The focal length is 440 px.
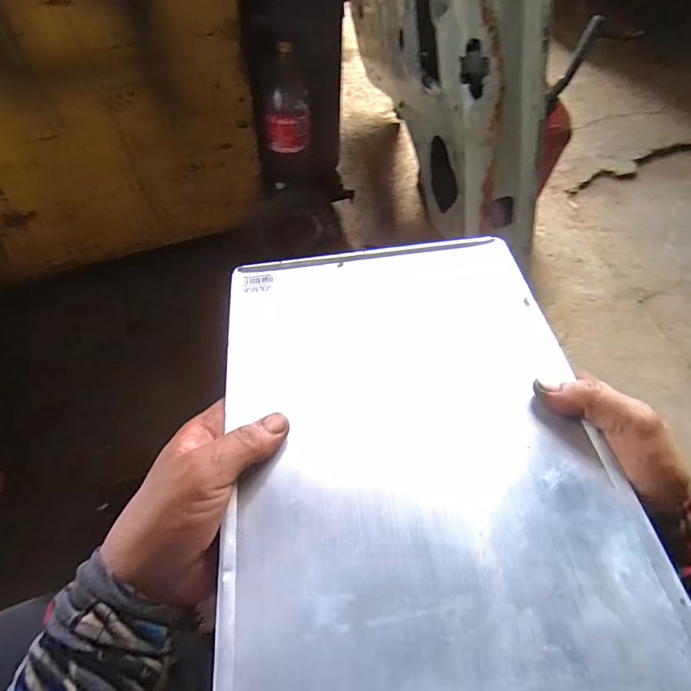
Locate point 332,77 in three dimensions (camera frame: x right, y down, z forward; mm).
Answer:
(-27, -571, 926)

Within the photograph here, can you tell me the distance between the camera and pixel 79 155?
2.490ft

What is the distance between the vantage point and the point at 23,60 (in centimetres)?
62.7

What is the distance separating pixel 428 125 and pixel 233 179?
1.381 feet

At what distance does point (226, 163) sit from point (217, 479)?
804 mm

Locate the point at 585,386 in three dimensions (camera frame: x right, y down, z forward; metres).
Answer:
(0.146, 0.025, 0.266)

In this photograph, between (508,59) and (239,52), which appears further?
(239,52)

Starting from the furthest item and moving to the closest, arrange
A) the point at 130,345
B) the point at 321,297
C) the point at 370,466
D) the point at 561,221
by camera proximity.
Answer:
the point at 561,221, the point at 130,345, the point at 321,297, the point at 370,466

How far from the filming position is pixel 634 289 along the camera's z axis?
3.786ft

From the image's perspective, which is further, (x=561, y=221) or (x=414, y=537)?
(x=561, y=221)

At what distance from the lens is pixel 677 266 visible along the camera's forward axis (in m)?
1.241

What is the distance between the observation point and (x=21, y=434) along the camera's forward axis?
2.832 feet

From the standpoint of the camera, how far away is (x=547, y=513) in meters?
0.243

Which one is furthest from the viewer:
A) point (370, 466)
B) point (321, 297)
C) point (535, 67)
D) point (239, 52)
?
point (239, 52)

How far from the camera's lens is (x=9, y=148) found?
0.702 m

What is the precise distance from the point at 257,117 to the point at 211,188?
17.0 cm

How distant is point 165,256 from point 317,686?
3.208 feet

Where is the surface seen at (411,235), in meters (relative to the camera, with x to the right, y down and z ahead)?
(0.172, -0.285, 1.126)

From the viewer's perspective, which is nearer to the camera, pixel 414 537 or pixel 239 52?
pixel 414 537

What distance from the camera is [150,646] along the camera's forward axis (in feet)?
0.712

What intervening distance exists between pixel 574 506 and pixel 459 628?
94 mm

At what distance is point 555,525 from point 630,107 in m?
2.051

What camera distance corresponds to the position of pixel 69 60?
0.651 meters
